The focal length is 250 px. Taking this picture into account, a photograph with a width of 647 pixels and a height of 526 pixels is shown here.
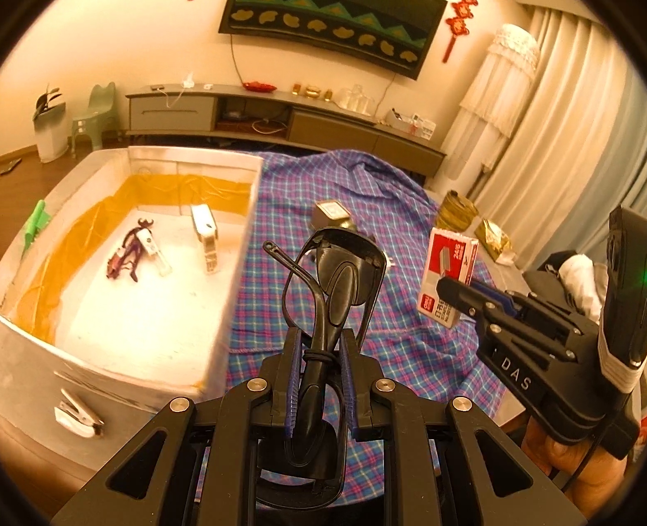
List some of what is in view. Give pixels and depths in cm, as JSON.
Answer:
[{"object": "white box", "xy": [222, 260], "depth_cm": 32.9}, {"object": "toy lizard", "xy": [125, 256], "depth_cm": 27.1}]

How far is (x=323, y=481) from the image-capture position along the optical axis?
75 millimetres

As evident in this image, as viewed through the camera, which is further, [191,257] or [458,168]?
[458,168]

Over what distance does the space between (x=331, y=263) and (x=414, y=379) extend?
9.49 inches

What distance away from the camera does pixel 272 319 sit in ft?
0.96

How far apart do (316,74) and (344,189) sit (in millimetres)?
1469

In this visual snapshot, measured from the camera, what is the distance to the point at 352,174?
24.86 inches

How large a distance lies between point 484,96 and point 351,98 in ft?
3.27

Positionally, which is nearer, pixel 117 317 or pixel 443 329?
pixel 117 317

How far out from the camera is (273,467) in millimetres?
75

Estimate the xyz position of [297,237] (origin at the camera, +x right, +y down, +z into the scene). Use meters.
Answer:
(-0.042, -0.042, 0.411)

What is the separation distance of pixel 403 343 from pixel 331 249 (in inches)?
9.24

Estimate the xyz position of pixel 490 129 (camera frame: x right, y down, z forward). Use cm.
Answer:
(124.8, -100.4, 140.2)

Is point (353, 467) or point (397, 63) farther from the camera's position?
point (397, 63)

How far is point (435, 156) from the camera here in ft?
5.42

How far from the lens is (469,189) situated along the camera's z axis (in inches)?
72.61

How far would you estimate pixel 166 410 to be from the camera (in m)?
0.06

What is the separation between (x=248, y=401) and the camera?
2.64 inches
